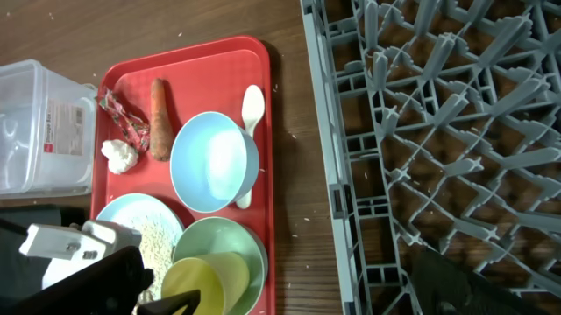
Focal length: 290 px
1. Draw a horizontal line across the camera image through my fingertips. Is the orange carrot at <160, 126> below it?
No.
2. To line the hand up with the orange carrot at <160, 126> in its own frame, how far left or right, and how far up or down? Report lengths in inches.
Left: 6.4 inches / down: 2.1 inches.
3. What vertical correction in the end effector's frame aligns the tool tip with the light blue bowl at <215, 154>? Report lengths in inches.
Down: 3.3 inches.
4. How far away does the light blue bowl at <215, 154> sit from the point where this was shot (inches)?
14.9 inches.
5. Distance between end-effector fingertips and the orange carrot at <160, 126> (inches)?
13.6 inches.
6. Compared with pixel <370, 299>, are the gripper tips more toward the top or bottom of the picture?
Top.
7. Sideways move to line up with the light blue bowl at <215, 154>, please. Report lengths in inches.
Left: 3.4 inches.
